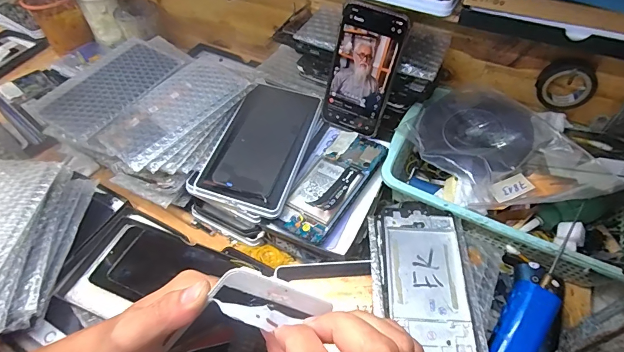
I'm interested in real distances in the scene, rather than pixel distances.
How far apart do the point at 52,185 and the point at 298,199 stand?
0.898 ft

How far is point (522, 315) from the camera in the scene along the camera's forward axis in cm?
32.7

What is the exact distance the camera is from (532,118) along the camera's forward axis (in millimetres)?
439

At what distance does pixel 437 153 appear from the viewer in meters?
0.427

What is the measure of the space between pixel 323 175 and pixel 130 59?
298mm

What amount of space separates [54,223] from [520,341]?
1.556ft

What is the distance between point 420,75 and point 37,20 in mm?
727

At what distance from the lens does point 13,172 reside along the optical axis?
403 millimetres

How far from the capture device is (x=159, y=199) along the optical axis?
44.9 cm

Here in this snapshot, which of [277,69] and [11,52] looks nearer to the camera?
[277,69]

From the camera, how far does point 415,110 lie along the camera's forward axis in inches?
18.98

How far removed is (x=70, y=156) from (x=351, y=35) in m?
0.400

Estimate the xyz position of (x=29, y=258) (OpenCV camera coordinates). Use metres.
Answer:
(-0.279, 0.081, 0.371)

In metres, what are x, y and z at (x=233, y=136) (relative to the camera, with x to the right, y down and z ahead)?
(-0.097, -0.048, 0.465)

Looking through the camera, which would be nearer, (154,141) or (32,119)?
(154,141)

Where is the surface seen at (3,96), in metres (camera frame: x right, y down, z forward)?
(-0.483, -0.125, 0.589)

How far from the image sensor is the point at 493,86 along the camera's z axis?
0.475 metres

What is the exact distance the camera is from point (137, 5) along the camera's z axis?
26.74 inches

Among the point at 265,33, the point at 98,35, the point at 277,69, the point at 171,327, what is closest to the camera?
the point at 171,327

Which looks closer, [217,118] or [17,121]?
[217,118]

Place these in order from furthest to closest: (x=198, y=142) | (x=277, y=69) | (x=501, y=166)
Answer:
(x=277, y=69) > (x=198, y=142) > (x=501, y=166)

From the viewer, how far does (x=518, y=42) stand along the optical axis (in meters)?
0.427

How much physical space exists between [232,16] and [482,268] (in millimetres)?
520
